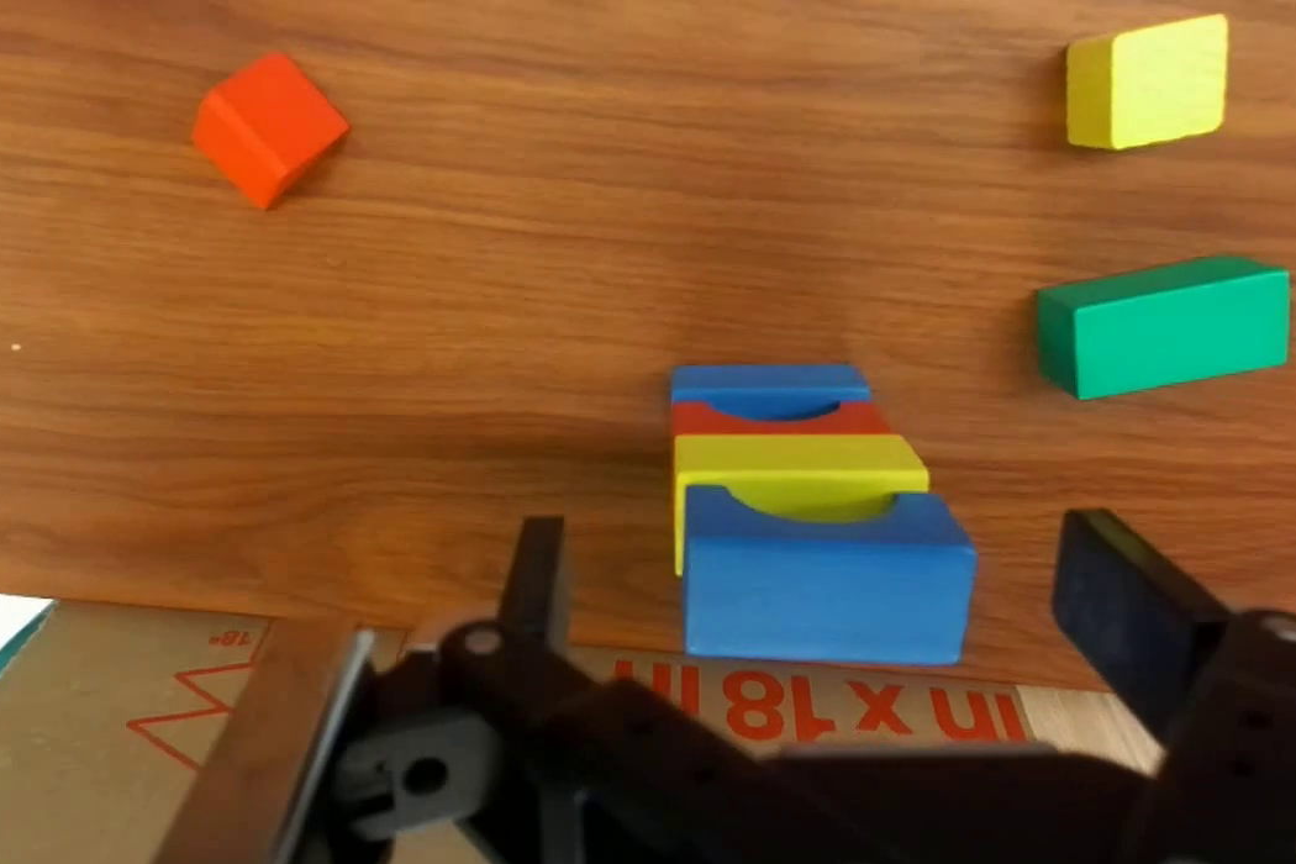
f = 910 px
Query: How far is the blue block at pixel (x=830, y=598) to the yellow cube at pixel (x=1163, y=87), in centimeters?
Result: 16.4 cm
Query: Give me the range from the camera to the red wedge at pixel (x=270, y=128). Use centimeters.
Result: 25.8 cm
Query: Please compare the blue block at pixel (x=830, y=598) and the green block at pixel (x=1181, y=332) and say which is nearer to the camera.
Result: The blue block
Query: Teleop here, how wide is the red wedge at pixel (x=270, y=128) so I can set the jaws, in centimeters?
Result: 3.8 cm
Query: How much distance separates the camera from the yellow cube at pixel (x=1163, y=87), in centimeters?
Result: 23.7 cm
